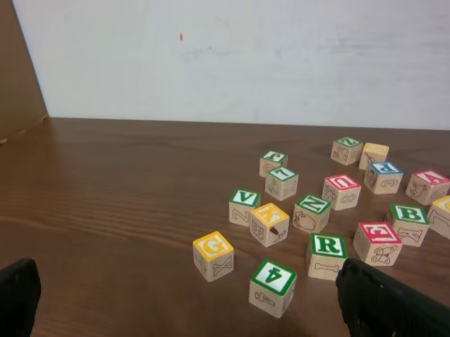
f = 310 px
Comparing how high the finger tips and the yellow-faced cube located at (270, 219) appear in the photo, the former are lower.
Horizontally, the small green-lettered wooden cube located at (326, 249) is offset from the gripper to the right.
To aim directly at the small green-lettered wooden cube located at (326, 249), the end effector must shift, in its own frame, down.
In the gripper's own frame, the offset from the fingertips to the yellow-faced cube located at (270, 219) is 8.9 centimetres right, 11.6 centimetres down and 19.3 centimetres forward.
